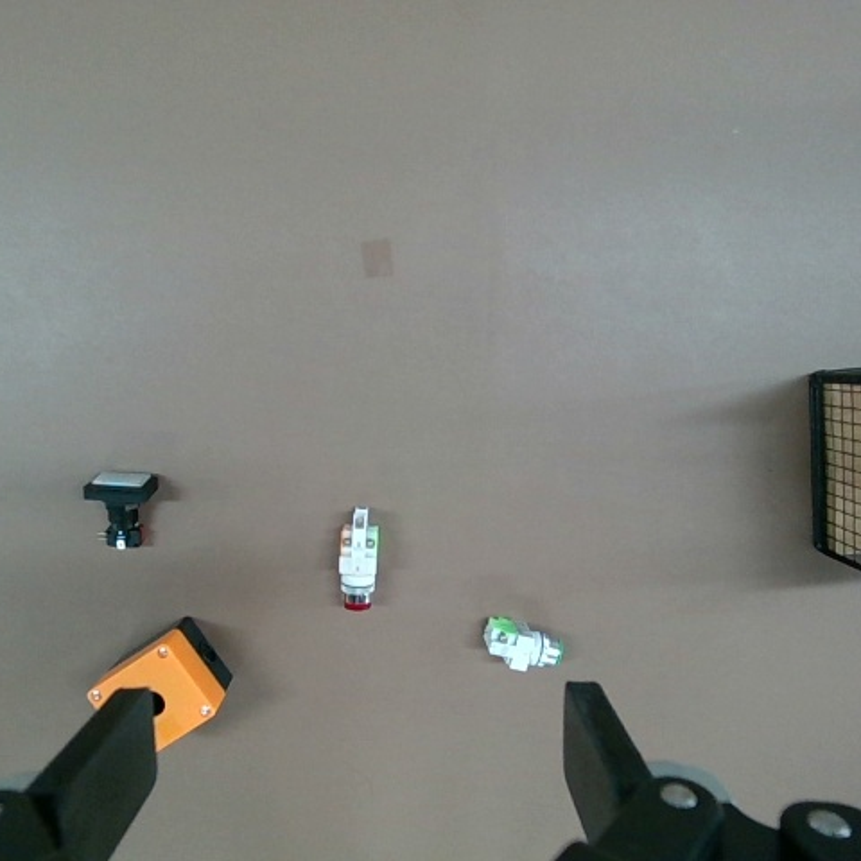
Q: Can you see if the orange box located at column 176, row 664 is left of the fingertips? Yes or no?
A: Yes
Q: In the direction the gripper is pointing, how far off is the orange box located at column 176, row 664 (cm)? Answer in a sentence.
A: The orange box located at column 176, row 664 lies ahead of the gripper tips, along the gripper axis, by 36.6 centimetres.
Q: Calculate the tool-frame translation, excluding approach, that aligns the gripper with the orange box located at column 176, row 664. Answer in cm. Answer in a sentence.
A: The alignment correction needed for the orange box located at column 176, row 664 in gripper coordinates is 17.1 centimetres to the left and 14.7 centimetres down.
